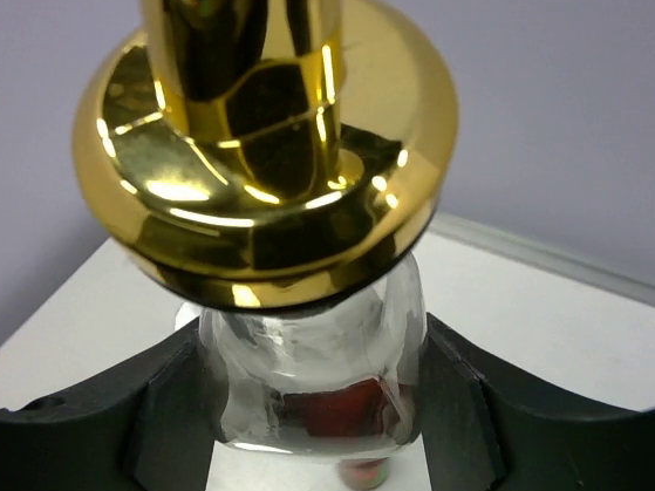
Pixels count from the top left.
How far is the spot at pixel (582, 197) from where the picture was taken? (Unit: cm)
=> 52 centimeters
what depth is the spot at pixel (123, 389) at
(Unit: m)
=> 0.08 meters
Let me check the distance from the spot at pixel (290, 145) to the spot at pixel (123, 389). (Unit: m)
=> 0.05 meters
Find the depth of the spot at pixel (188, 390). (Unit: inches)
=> 4 inches
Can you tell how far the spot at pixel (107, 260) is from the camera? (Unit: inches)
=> 26 inches
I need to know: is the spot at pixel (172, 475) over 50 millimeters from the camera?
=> yep
